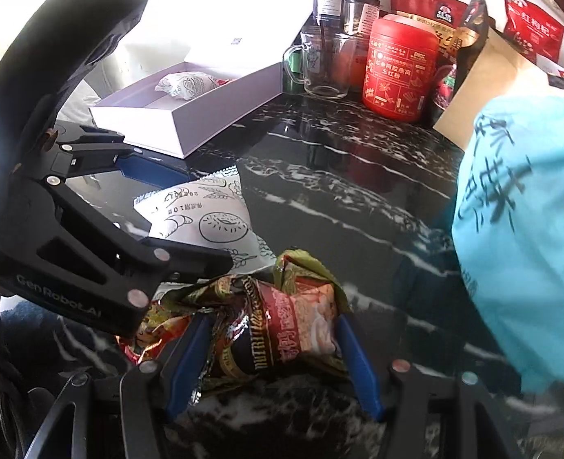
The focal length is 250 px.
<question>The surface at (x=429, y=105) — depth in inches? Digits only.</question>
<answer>12.0</answer>
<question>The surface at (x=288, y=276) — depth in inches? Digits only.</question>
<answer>5.0</answer>
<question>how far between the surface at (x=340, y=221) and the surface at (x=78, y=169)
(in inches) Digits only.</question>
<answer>7.4</answer>
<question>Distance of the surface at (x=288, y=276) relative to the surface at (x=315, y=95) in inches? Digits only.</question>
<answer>13.6</answer>
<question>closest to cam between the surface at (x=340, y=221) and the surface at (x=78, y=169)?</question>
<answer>surface at (x=78, y=169)</answer>
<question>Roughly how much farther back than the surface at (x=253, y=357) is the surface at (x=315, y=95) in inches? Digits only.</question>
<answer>10.8</answer>
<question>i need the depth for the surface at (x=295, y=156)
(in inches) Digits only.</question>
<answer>9.9</answer>
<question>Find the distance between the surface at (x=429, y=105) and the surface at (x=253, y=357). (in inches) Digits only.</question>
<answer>15.9</answer>
